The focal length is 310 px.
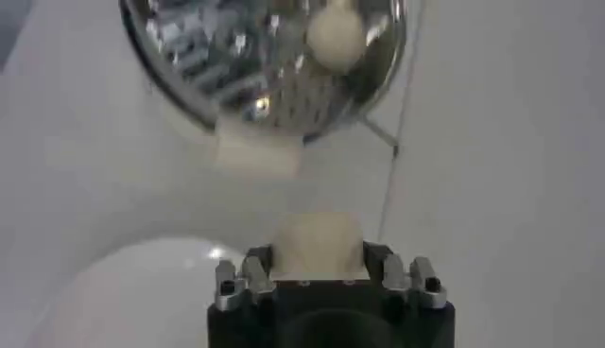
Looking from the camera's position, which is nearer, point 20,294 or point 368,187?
point 20,294

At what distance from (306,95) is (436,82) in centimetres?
39.2

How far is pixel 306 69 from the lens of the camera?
387mm

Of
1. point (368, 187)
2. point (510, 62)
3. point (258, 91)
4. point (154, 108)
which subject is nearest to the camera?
point (258, 91)

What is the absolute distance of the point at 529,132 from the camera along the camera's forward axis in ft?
2.527

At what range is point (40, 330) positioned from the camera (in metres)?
0.367

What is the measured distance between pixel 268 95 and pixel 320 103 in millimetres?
66

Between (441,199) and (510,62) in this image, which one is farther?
(510,62)

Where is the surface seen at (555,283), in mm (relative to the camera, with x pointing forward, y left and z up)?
(761, -613, -253)

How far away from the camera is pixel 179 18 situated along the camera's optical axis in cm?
31.8

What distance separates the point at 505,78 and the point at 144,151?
794 mm

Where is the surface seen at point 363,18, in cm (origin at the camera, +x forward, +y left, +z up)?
(37.5, -6.9, 19.4)

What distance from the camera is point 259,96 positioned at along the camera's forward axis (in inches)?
14.03

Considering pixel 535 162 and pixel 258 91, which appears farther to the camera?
pixel 535 162

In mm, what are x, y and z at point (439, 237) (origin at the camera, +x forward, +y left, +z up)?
(614, -261, -113)

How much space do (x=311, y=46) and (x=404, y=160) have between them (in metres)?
0.307

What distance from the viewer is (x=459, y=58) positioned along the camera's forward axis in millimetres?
686

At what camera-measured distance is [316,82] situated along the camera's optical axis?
15.31 inches

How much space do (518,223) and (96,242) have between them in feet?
2.753

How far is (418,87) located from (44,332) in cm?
70.0

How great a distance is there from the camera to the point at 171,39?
1.024 ft

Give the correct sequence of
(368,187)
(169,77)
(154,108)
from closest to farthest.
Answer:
1. (169,77)
2. (154,108)
3. (368,187)

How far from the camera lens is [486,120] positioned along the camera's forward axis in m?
0.705
